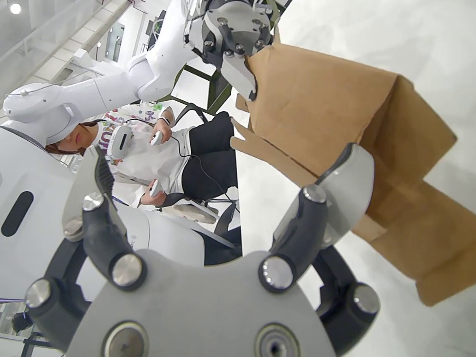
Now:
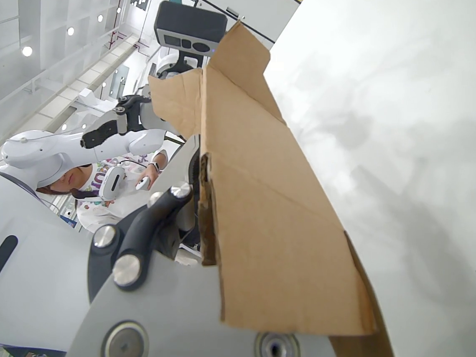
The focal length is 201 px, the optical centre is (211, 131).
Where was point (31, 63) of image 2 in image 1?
[21, 22]
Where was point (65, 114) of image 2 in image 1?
[61, 76]
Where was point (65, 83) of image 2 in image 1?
[58, 43]
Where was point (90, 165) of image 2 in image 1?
[96, 123]
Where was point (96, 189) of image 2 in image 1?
[104, 148]
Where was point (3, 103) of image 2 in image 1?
out of view
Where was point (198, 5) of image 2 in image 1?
out of view
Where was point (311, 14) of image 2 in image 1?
out of view
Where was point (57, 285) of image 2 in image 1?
hidden
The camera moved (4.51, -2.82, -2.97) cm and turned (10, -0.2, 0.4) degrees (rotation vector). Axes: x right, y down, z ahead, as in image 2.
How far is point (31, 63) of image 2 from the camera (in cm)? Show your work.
Match in image 1: (21, 22)
Lens distortion: too large to triangulate
Depth ~ 432.2 cm
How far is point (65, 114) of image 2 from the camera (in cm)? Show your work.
Match in image 1: (61, 76)
Lens distortion: small
With the camera's turn undone = (61, 76) rotated by (-10, 0.2, -0.4) degrees = (66, 113)
Parallax in x = 66 - 65 = 1 px, too small to triangulate
Depth ~ 495.7 cm
